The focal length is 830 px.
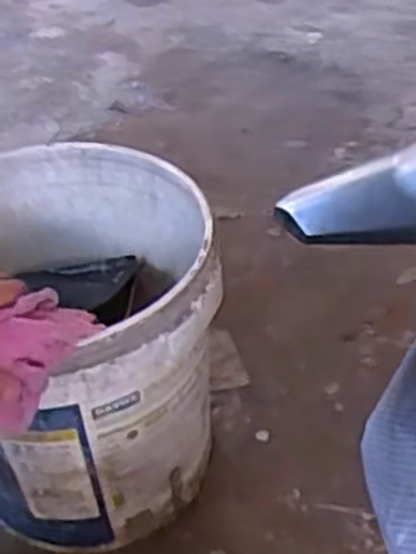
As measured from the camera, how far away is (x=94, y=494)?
830 mm

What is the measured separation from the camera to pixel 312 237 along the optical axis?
1.575 ft

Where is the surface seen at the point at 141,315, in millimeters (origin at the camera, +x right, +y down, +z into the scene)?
(-53, 31, 686)

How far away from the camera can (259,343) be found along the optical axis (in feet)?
3.75

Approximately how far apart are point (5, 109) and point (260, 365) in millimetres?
882

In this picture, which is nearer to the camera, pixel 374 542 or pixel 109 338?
pixel 109 338

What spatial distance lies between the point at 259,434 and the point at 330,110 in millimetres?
809

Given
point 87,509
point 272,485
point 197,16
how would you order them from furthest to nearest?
point 197,16, point 272,485, point 87,509

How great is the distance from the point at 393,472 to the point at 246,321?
2.001ft

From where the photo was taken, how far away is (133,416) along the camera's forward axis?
765 millimetres

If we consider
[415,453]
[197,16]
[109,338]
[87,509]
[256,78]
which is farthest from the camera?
[197,16]

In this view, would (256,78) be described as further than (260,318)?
Yes

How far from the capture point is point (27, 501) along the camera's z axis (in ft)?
2.76

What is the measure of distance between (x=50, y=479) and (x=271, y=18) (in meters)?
1.48

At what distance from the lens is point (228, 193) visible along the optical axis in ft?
4.58

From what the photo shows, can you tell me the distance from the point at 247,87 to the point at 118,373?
1179 mm

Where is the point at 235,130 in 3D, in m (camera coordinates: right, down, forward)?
(0.056, -0.287, 1.619)

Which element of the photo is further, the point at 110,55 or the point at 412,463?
the point at 110,55

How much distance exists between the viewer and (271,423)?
1.04 metres

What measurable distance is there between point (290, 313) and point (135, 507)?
424 millimetres

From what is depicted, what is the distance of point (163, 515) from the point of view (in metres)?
0.92

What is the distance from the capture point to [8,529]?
3.039 feet

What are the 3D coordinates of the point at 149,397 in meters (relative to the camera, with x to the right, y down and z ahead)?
(-0.052, 0.109, 0.766)
